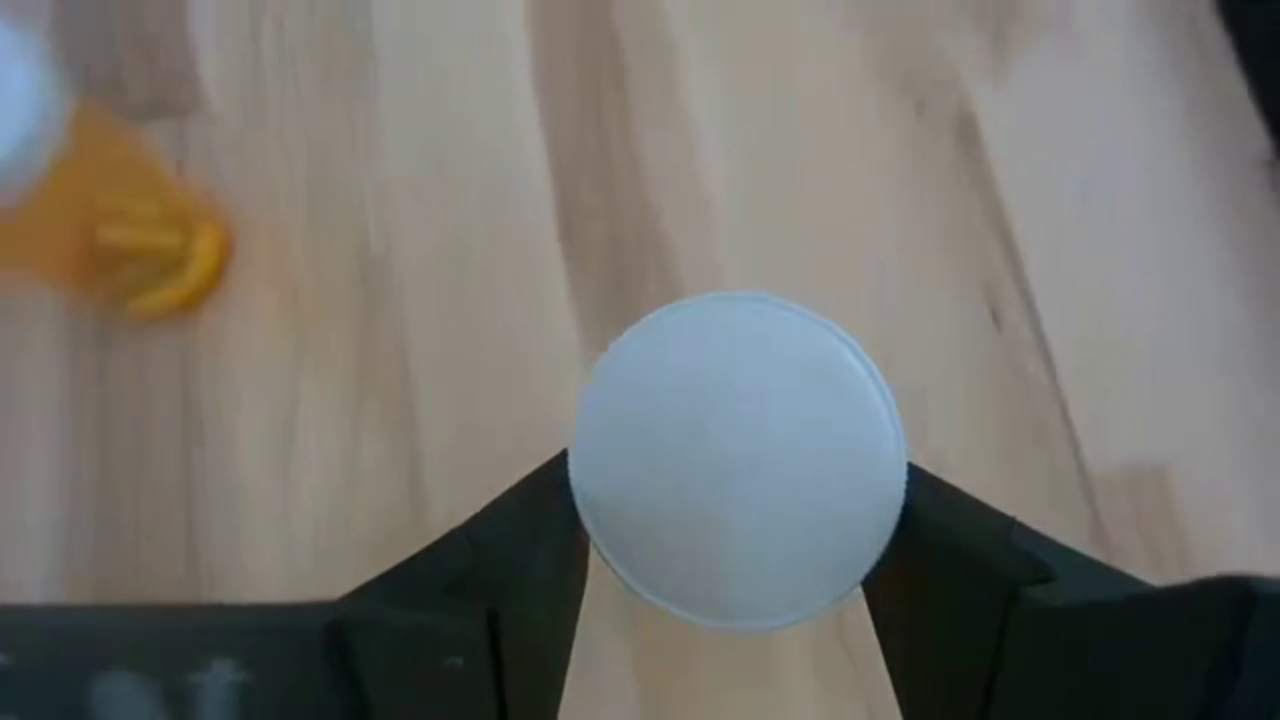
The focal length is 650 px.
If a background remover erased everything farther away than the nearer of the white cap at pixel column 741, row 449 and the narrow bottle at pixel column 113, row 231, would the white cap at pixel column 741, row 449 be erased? no
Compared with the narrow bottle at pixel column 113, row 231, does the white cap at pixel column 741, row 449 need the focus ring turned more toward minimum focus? yes
